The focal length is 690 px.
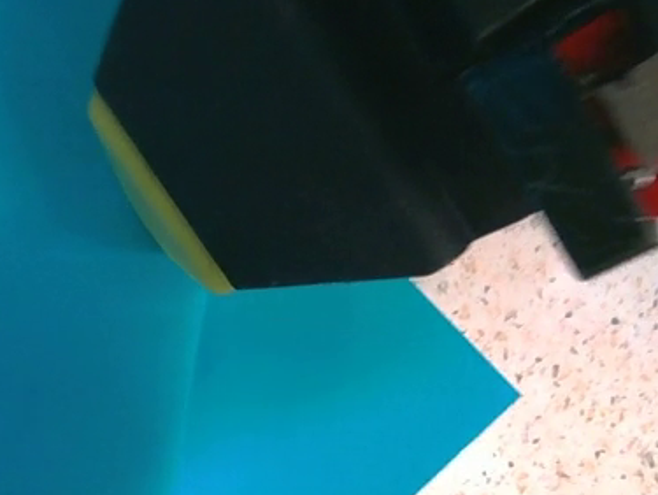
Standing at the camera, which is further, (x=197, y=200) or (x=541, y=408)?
(x=541, y=408)

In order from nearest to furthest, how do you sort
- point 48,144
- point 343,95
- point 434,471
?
point 343,95 < point 48,144 < point 434,471

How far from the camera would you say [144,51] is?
9.5cm

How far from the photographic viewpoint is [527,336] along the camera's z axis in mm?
177

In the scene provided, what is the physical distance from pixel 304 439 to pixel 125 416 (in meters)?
0.039

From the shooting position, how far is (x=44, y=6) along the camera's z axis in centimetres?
13.6

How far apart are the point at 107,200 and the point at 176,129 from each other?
0.151ft

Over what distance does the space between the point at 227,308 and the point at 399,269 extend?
6.4 centimetres

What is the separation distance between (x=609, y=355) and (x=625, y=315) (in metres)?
0.013

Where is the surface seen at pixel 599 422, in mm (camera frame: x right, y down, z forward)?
(76, 49, 185)

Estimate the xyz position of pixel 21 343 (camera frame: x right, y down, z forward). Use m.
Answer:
(-0.057, 0.018, 0.129)

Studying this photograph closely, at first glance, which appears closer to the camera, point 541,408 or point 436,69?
point 436,69

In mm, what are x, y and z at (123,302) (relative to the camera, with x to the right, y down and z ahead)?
(-40, 11, 137)

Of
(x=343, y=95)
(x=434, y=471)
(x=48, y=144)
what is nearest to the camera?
(x=343, y=95)

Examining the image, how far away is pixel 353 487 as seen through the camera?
0.505 feet

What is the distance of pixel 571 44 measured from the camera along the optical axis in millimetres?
60

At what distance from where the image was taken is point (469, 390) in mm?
168

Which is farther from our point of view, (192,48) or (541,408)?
(541,408)

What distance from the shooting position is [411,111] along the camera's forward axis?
88 mm

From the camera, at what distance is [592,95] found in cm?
5.9

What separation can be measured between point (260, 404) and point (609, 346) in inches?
4.09

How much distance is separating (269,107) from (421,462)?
10.5cm

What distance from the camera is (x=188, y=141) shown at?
0.097 meters
